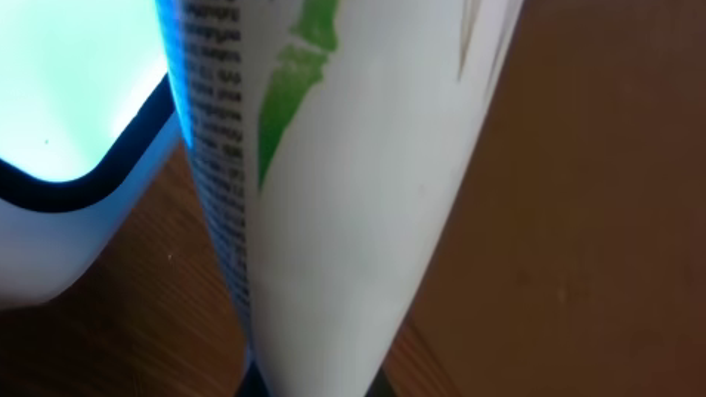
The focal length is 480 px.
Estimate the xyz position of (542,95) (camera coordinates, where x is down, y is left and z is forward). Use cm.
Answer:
(-4.4, -7.9, 20.7)

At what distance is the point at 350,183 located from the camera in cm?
5.3

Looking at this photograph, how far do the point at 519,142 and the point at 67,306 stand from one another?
0.199m

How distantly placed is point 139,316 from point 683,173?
226 mm

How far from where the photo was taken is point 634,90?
0.190m

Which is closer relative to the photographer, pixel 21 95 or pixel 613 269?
pixel 21 95

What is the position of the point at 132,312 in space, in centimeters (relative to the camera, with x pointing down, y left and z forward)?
(4.4, 8.5, 17.8)

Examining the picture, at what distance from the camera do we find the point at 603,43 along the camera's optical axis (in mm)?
182

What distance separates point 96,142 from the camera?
0.325 ft

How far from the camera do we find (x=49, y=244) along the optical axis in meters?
0.095

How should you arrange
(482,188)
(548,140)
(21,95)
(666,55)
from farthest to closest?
1. (482,188)
2. (548,140)
3. (666,55)
4. (21,95)

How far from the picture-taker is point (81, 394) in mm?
161

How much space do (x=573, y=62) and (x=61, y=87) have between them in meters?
0.178

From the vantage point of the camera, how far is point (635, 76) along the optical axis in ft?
0.608

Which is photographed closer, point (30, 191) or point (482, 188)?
point (30, 191)

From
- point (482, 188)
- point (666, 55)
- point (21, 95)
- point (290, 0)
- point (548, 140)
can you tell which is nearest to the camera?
point (290, 0)

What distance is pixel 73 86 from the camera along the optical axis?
9.4 centimetres

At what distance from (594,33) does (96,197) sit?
176mm

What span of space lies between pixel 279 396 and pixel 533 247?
0.757ft

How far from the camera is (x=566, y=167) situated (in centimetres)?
22.7

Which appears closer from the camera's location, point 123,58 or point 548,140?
point 123,58

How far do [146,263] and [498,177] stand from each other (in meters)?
0.171

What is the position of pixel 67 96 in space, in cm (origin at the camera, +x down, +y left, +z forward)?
(-2.1, 5.9, 9.3)
